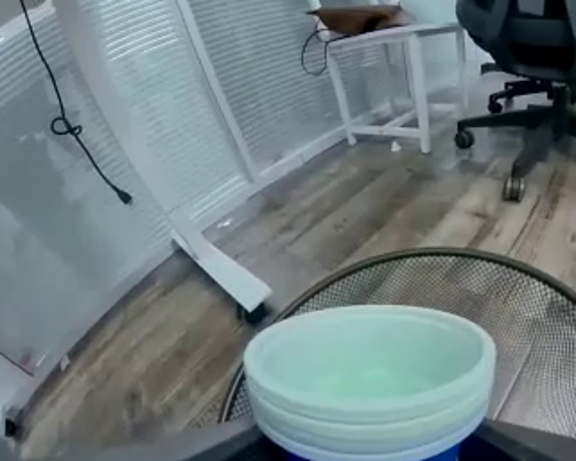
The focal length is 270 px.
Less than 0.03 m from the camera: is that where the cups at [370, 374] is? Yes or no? no
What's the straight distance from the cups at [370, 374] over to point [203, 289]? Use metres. around 0.691 m
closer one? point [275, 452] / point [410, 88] point [275, 452]
